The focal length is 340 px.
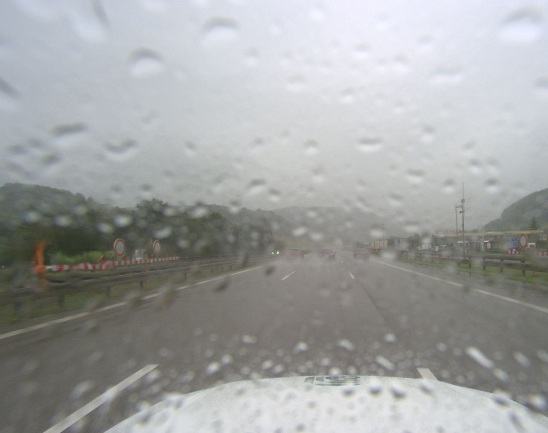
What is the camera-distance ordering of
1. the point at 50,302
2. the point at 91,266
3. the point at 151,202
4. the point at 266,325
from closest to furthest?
1. the point at 266,325
2. the point at 50,302
3. the point at 91,266
4. the point at 151,202

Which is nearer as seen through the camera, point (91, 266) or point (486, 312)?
point (486, 312)

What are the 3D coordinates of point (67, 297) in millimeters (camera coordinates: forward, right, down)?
(12683, -6836, 2769)

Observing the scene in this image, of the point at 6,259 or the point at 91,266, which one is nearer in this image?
the point at 91,266

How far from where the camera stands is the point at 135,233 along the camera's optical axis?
1579 cm

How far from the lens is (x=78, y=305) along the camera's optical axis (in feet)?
34.5

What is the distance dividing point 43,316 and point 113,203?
6.85 meters

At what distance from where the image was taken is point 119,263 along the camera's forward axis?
1528 cm

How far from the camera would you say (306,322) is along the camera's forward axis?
22.2 ft

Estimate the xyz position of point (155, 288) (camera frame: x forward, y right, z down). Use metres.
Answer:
(14.94, -4.75, 2.99)

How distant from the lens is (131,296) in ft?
41.7

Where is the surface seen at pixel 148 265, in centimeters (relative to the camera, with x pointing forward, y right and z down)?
(1753, -584, 239)

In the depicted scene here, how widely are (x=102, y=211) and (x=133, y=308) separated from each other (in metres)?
4.01

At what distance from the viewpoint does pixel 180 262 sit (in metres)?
20.1

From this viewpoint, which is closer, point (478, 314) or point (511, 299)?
point (478, 314)

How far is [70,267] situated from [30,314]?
3.56m

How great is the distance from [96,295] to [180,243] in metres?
5.90

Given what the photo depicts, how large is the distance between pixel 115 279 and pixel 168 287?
1970 mm

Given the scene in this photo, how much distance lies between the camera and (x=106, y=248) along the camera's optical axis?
14114 millimetres

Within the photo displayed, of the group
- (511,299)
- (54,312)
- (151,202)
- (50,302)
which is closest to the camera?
(511,299)

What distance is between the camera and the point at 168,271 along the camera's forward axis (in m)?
15.7

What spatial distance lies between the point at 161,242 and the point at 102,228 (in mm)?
3913

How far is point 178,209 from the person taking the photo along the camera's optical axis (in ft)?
248
